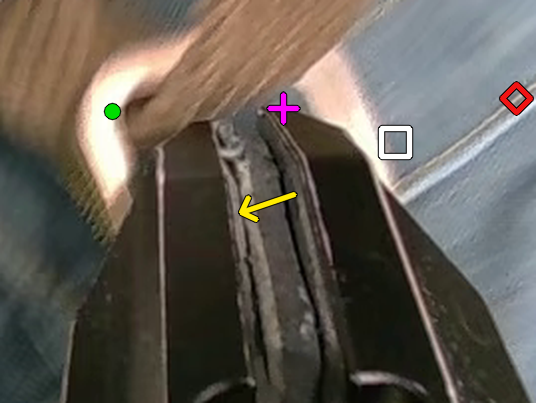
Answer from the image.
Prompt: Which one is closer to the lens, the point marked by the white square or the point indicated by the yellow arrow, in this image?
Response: point indicated by the yellow arrow

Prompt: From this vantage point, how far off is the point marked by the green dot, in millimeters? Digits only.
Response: 108

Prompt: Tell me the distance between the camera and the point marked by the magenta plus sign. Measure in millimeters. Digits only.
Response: 88

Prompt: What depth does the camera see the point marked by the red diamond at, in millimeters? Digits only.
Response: 167

